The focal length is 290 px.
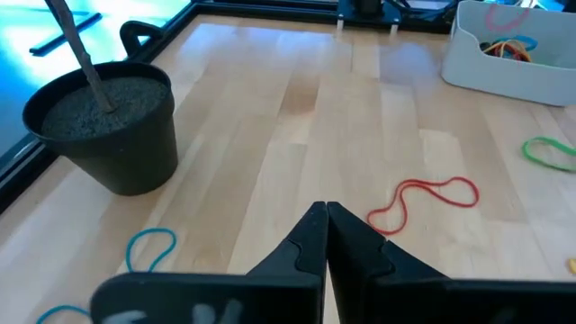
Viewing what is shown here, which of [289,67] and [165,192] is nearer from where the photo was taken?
[165,192]

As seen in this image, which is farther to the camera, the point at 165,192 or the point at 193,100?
the point at 193,100

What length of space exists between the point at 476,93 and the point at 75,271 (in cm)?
54.5

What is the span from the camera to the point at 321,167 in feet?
1.100

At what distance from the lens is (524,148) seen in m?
0.358

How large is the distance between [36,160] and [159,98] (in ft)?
0.559

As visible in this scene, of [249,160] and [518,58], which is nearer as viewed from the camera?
[249,160]

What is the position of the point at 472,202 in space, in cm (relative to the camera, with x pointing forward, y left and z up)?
(30.4, -19.1, -4.0)

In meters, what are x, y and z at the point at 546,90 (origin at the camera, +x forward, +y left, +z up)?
(0.403, -0.358, 0.105)

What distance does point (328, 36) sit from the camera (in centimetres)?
56.2

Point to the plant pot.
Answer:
(108, 126)

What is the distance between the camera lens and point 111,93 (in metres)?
0.285

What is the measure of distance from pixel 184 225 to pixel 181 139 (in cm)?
12.7

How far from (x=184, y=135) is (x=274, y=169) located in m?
0.128

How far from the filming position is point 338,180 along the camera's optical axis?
323 mm

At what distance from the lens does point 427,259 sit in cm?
26.3

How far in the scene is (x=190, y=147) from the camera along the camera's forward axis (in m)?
0.355

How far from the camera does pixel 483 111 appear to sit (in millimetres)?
410
